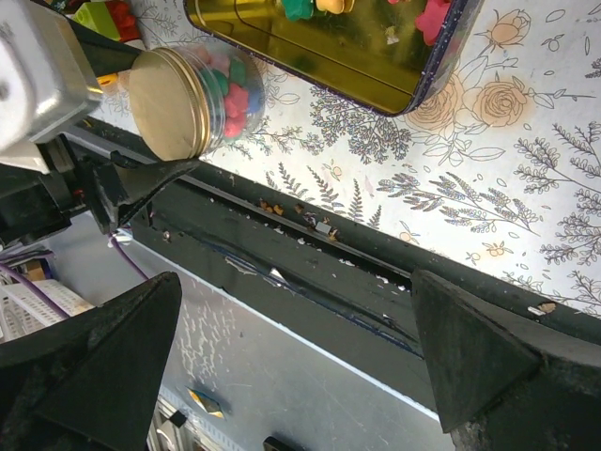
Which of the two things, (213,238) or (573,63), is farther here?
(213,238)

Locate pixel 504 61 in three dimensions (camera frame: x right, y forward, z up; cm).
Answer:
(11.4, 22.6, 9.1)

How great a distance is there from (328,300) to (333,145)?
0.154 metres

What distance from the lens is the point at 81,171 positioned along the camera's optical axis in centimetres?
23.8

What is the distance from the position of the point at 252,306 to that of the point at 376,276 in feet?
0.573

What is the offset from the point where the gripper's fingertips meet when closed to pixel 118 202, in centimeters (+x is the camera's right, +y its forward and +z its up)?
(-8.8, 5.2, 3.2)

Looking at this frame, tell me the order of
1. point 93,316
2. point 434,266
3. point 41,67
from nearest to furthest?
1. point 93,316
2. point 41,67
3. point 434,266

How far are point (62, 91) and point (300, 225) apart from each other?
269 mm

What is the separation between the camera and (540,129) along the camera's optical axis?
23.0cm

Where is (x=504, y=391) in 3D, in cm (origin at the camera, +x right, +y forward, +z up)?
(4.2, 8.2, -3.4)

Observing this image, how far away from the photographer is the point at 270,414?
1.802ft

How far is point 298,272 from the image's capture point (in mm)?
399

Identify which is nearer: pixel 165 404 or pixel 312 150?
pixel 312 150

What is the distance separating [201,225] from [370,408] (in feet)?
0.877

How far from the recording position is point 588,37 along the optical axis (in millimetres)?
202

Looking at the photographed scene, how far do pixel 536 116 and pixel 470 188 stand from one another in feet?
0.187

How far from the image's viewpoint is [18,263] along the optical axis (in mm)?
775

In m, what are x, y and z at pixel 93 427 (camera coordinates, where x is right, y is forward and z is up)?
(-0.045, 0.087, -0.044)

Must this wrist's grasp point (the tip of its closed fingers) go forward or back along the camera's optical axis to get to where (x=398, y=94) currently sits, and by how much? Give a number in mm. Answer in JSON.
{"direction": "forward", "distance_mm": 98}

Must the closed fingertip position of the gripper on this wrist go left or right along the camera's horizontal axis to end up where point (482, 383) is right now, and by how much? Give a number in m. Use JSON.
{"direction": "right", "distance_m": 0.044}

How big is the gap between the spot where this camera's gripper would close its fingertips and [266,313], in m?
0.316

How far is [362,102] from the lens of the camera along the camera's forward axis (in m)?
0.224

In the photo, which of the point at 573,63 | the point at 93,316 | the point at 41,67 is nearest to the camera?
the point at 93,316

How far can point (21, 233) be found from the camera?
1.395ft

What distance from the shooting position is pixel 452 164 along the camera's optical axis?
0.267 meters

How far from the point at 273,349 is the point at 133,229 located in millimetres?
247

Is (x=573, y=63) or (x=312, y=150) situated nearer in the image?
(x=573, y=63)
